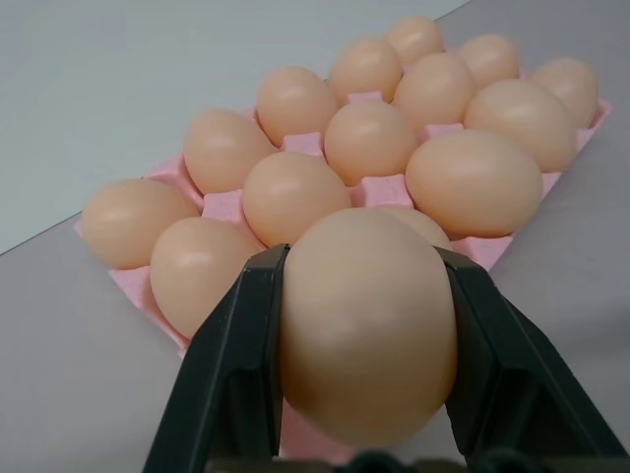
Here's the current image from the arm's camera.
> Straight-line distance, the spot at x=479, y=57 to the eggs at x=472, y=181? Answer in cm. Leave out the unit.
10.8
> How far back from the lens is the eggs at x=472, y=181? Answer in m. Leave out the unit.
0.135
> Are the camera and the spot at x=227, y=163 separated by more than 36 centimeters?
No
